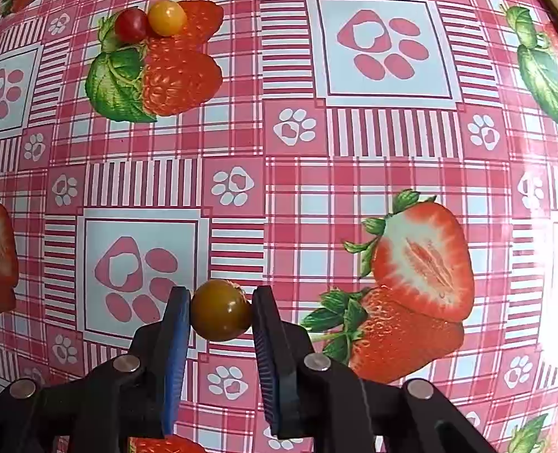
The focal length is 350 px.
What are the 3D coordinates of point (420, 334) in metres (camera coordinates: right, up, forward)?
(0.068, -0.051, 0.149)

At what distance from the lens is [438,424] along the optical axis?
0.058 m

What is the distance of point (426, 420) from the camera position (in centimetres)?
5.9

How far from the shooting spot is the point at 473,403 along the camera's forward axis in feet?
0.472

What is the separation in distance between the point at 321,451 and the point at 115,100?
186 mm

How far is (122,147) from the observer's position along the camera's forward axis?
165 millimetres

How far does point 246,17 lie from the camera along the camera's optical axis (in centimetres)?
16.3

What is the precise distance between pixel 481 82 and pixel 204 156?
15.3 centimetres

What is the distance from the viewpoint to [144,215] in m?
0.163

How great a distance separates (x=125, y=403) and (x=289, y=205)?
0.367 feet

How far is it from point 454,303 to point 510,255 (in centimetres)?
3.9

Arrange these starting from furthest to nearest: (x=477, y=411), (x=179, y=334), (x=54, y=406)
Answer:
(x=477, y=411) → (x=179, y=334) → (x=54, y=406)

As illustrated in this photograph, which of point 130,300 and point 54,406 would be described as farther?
point 130,300

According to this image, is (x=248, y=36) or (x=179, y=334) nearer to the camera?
(x=179, y=334)

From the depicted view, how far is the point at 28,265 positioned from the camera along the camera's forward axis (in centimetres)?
16.8

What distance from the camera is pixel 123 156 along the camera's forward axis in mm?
164

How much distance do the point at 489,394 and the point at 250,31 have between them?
231 millimetres

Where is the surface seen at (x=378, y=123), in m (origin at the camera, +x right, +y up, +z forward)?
(0.049, 0.048, 0.155)

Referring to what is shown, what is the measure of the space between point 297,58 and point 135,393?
0.159 m

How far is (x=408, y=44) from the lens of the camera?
155mm

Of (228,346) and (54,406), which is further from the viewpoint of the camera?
(228,346)

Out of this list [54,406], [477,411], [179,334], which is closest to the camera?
[54,406]

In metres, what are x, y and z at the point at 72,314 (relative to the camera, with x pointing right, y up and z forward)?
(-0.113, -0.051, 0.164)
